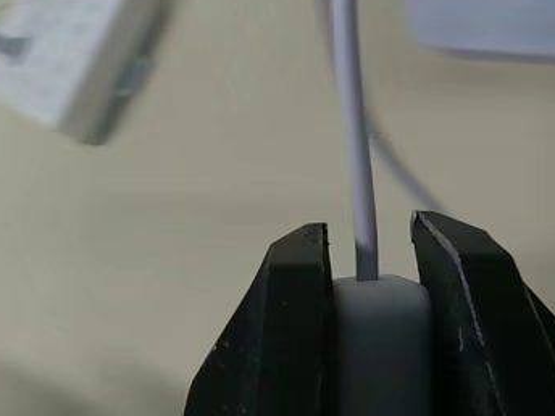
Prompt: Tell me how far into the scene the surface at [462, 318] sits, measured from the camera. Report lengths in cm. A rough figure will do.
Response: 7cm.

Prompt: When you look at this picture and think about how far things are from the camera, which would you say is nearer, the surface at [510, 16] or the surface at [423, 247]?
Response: The surface at [423, 247].

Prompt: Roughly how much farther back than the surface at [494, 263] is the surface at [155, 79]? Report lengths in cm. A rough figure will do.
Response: 23cm.

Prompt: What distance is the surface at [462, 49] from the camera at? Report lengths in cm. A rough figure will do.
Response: 18cm.

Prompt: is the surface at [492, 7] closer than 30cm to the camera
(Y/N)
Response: Y.

